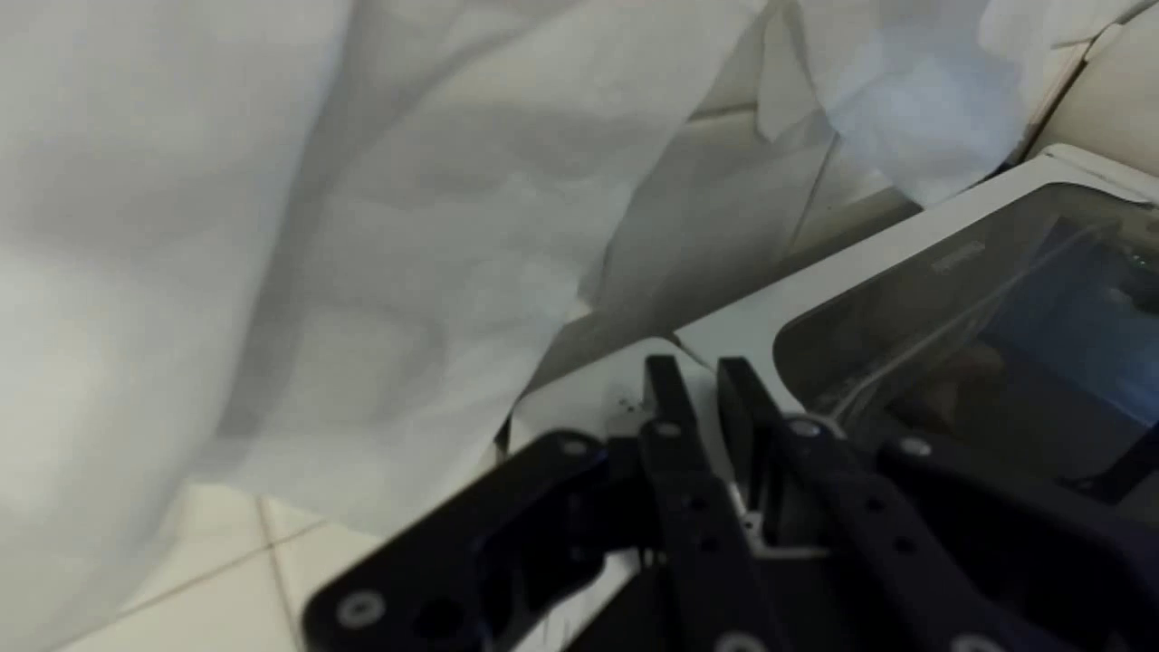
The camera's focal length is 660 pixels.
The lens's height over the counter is twelve centimetres.
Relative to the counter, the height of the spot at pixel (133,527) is four centimetres.
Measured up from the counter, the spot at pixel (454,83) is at zero centimetres.
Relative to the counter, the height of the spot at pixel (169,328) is three centimetres.
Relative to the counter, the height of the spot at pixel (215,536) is zero centimetres.
